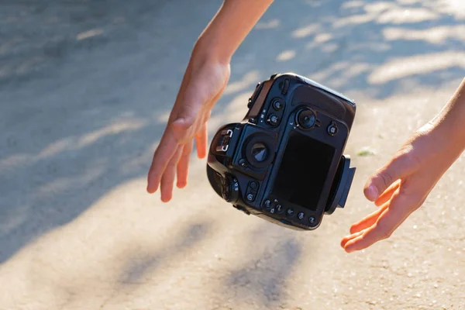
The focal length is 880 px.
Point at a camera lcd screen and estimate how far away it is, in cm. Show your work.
Pixel: (303, 170)
Edges: (294, 203), (311, 138)
Apparent size = √((311 − 294)² + (203 − 138)²) = 67 px
True size ≈ 6.6 cm
Distance = focal length × true size ÷ apparent size = 880 × 6.6 ÷ 67 = 86.7 cm
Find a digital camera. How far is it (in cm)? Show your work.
Pixel: (286, 153)
Edges: (249, 214), (326, 87)
Apparent size = √((326 − 249)² + (214 − 87)²) = 149 px
True size ≈ 14.7 cm
Distance = focal length × true size ÷ apparent size = 880 × 14.7 ÷ 149 = 86.8 cm
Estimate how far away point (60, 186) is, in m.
1.267
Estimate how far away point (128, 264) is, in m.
1.098
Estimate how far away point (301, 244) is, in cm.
112.6
